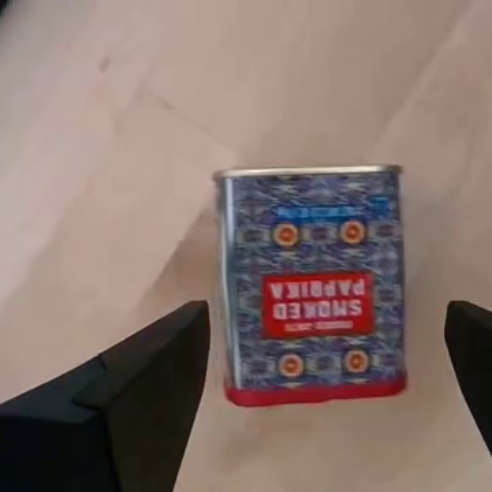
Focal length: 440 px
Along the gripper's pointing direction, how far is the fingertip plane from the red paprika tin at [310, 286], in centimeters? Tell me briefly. Approximately 3.8 cm.
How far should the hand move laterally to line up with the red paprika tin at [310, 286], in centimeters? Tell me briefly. 0.2 cm to the left or so.
